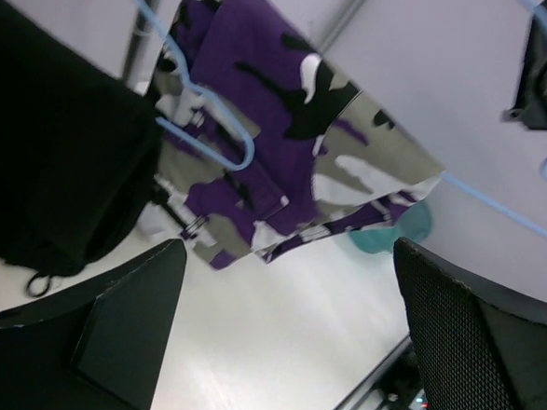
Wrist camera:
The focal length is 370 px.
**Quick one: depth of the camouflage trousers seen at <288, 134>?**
32.5 cm

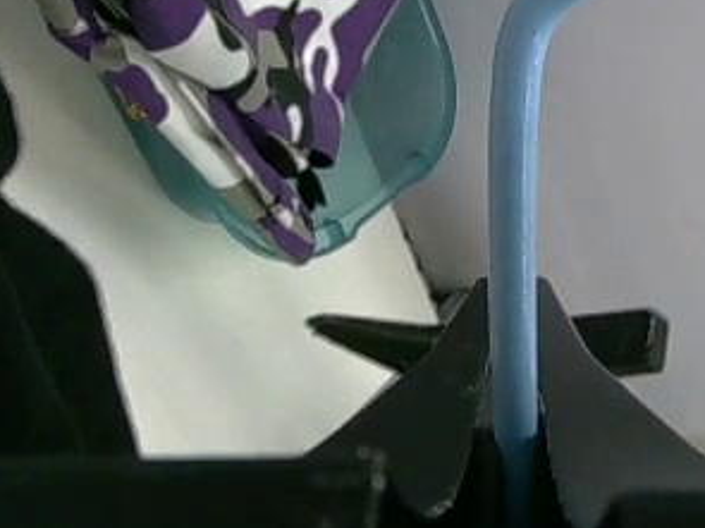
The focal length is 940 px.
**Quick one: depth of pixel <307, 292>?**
68.2 cm

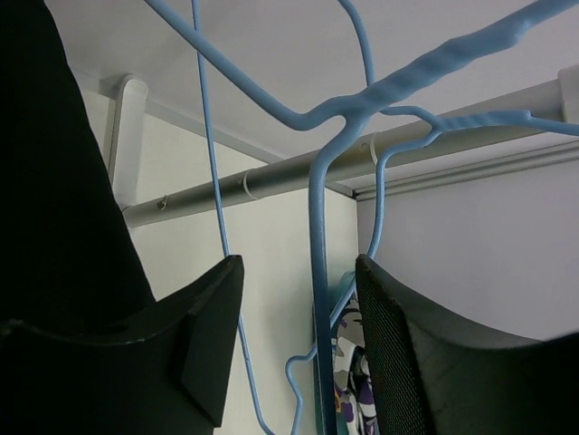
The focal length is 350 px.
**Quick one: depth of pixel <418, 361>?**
6.8 cm

